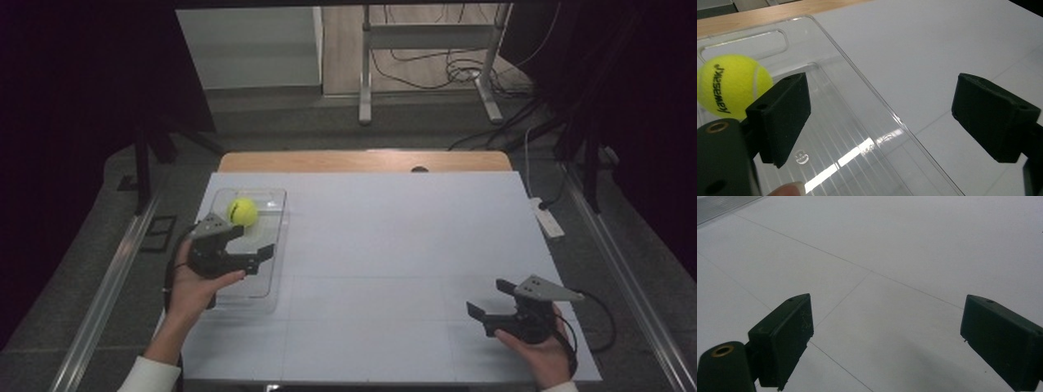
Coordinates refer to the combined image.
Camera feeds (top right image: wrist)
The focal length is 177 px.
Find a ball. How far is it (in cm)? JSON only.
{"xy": [731, 83], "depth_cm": 15.7}
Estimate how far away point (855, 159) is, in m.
0.185
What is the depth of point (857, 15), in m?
0.362
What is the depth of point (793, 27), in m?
0.228
